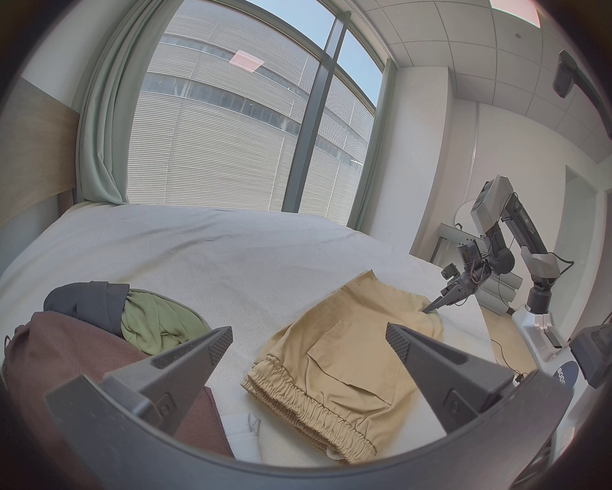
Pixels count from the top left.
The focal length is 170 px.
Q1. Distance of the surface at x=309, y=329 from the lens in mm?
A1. 219

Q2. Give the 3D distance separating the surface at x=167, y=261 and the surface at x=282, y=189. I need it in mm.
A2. 1325

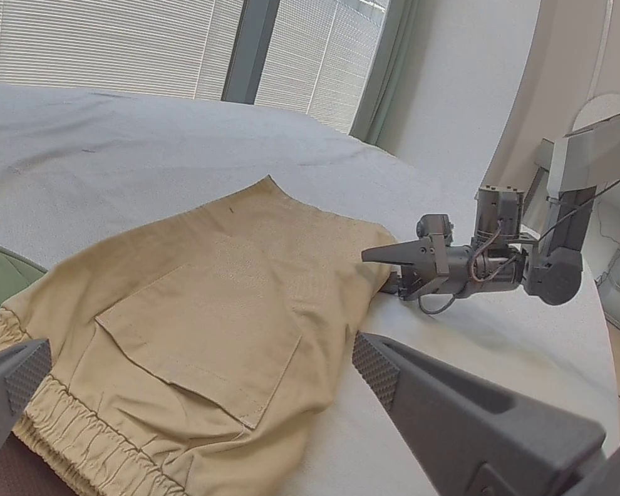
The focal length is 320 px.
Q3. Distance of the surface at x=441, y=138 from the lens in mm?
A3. 1974

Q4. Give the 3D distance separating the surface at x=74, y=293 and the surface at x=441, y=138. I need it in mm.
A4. 2164

